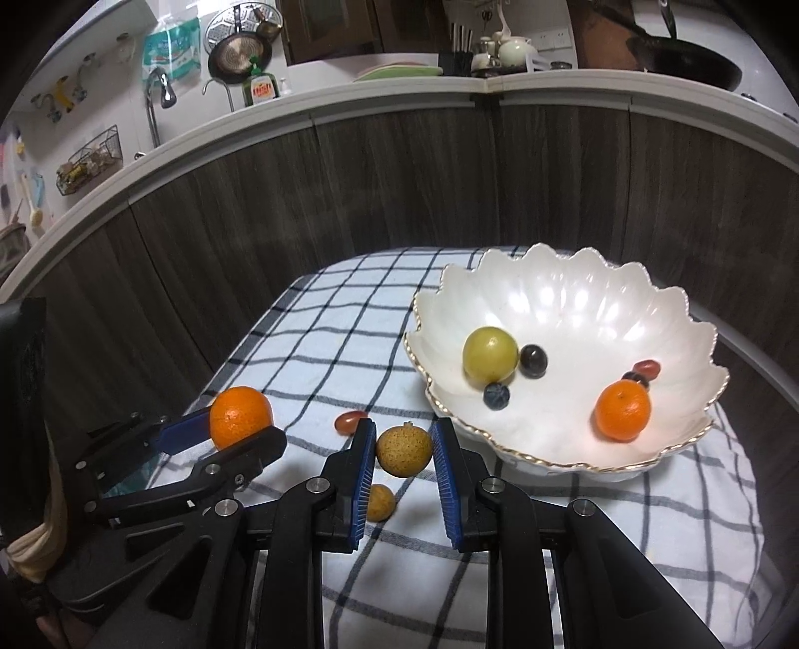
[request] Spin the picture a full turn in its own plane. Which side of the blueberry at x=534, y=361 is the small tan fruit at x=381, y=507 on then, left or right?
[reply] left
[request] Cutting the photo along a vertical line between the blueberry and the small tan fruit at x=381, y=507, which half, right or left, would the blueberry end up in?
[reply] right
